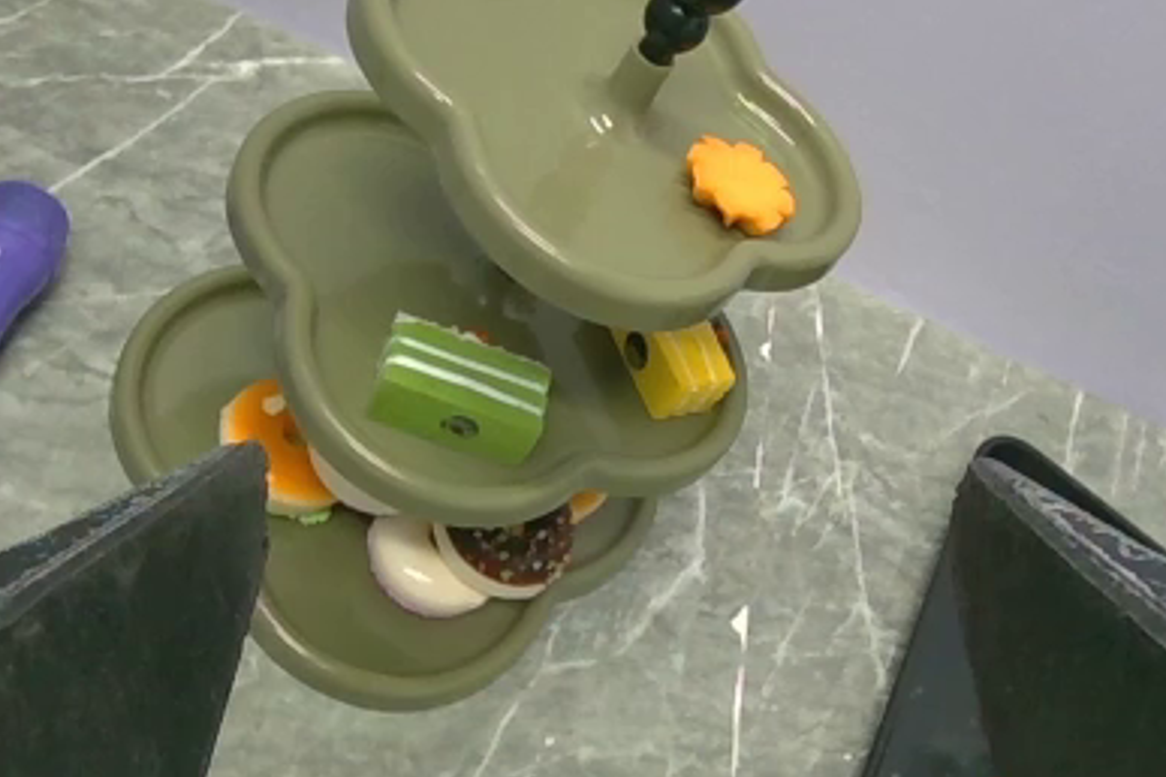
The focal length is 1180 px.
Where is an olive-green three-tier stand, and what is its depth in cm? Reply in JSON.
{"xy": [498, 194], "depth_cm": 37.1}
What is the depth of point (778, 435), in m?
0.742
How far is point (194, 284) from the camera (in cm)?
58.9
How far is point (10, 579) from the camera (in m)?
0.098
